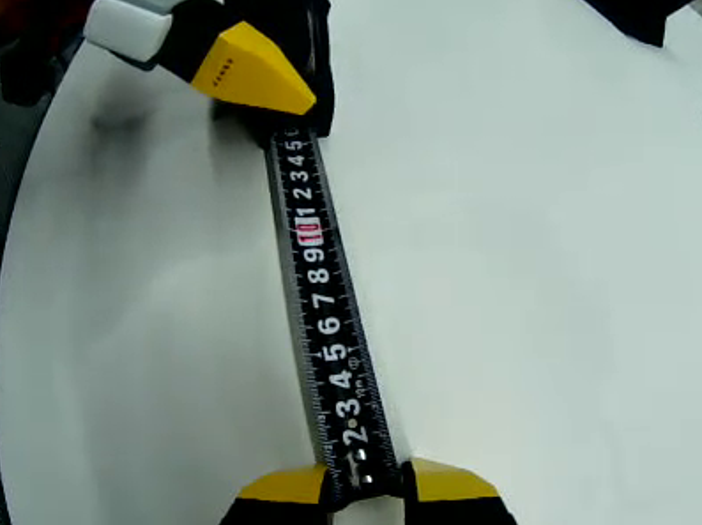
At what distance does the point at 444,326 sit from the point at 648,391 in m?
0.110

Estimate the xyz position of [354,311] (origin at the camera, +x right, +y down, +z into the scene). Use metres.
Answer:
(0.001, 0.018, 0.134)

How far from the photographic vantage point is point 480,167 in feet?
0.584

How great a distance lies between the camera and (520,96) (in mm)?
205

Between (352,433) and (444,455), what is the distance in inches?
1.51

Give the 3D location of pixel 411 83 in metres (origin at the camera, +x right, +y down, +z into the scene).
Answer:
(0.035, -0.107, 0.206)

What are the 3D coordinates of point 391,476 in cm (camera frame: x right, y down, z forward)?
(1.3, 7.0, 10.8)

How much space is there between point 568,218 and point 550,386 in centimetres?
8.5

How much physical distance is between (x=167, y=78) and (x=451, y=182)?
0.667 feet

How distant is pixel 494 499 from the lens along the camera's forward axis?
0.073m

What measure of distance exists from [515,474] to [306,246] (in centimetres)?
12.2

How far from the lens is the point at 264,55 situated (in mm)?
123

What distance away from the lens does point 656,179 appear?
18.3 cm

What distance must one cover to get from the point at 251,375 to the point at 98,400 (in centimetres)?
7.5

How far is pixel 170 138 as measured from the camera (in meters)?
0.190

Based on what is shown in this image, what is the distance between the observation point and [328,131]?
17.9 cm

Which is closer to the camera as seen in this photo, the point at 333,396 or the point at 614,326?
the point at 333,396

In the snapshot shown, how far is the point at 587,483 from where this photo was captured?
0.113 m

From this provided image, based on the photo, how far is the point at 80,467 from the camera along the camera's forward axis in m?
0.116

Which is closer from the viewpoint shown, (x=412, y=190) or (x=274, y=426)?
(x=274, y=426)
